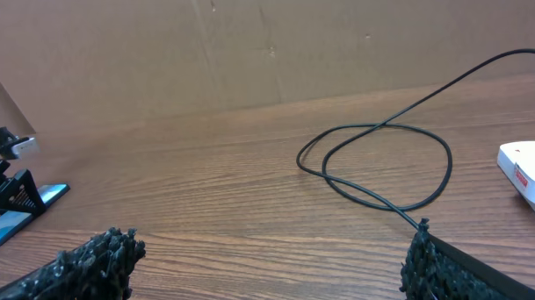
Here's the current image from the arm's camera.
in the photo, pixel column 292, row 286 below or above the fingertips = below
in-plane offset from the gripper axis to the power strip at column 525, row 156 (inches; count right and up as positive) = (10.8, -2.8)
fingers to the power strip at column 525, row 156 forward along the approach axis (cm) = 20.3
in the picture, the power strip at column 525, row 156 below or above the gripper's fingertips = above
